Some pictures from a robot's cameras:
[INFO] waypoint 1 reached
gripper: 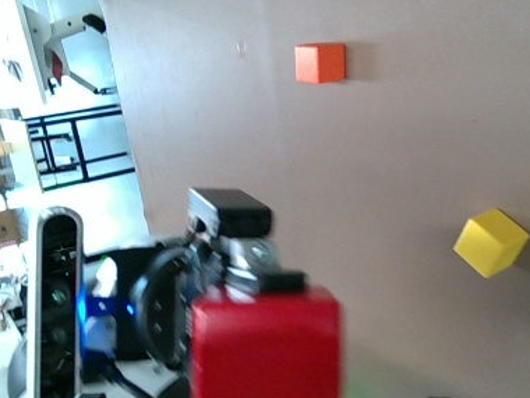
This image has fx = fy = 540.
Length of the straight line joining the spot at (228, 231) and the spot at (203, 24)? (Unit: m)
about 0.901 m

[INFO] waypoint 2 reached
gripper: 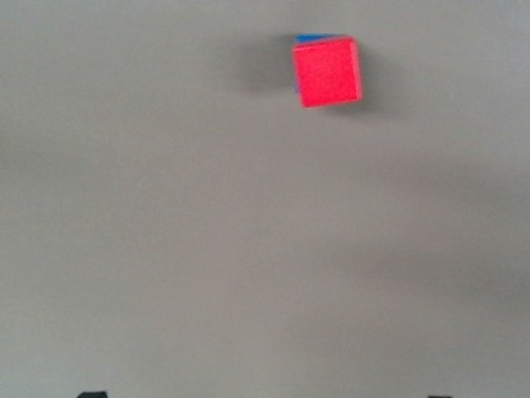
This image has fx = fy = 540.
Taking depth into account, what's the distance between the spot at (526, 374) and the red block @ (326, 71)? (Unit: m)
about 0.453 m

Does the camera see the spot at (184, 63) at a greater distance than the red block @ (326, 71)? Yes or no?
yes

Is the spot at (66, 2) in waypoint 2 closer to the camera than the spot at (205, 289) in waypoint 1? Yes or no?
no

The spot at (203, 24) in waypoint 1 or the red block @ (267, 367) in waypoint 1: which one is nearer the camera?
the red block @ (267, 367) in waypoint 1

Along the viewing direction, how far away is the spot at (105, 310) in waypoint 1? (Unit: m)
about 0.311 m

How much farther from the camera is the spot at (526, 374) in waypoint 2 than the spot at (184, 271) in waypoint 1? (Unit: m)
0.350 m

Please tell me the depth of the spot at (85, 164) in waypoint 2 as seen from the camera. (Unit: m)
about 0.570 m

